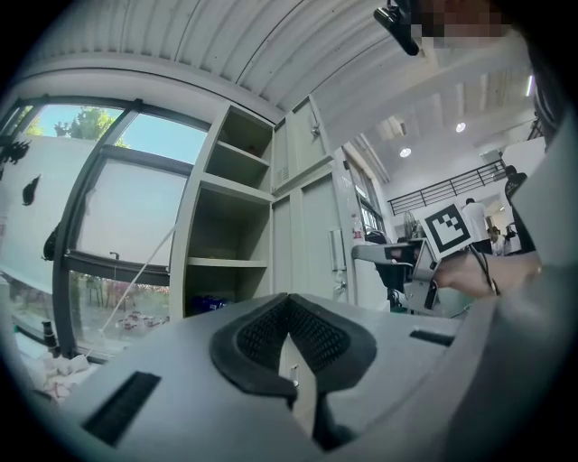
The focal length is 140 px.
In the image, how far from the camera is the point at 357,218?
3.329ft

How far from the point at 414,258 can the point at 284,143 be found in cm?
58.7

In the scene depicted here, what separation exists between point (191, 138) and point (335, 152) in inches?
97.26

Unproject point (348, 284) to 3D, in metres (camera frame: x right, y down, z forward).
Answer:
(0.118, 0.113, 0.248)

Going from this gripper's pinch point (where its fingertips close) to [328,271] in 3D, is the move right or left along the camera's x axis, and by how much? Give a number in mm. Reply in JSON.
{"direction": "right", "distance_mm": 80}

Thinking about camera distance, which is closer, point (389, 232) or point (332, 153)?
point (332, 153)

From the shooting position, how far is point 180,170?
0.884 meters

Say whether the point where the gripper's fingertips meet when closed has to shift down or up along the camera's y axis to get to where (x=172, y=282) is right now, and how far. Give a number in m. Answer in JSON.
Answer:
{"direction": "down", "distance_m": 0.069}

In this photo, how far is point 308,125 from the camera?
435 millimetres

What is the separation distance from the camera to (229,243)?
2.504ft

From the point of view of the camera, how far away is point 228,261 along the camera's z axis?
1.280ft

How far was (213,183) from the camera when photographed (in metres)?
0.361

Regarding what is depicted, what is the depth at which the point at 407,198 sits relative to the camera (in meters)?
4.983

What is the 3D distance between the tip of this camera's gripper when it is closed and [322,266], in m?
0.206

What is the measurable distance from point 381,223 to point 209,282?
614.0 centimetres

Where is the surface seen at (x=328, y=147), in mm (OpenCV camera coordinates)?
(109, -221, 337)

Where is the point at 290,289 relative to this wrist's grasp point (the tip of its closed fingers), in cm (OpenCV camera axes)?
(-0.3, 11.3, 24.2)

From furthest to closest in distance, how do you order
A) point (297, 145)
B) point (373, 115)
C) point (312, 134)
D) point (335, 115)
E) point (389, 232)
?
1. point (389, 232)
2. point (335, 115)
3. point (373, 115)
4. point (297, 145)
5. point (312, 134)

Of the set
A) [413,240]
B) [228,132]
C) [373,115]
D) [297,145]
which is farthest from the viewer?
[373,115]

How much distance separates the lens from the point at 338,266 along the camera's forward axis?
0.271m

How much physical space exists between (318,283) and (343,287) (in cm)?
6.2

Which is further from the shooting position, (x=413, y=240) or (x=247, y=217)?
(x=247, y=217)

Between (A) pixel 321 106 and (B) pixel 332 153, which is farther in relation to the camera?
(A) pixel 321 106

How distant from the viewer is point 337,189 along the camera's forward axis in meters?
0.307

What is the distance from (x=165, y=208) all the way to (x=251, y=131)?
0.819 m

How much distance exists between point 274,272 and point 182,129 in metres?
1.661

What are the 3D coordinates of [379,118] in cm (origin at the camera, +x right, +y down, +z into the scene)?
(105.9, -127.6, 116.0)
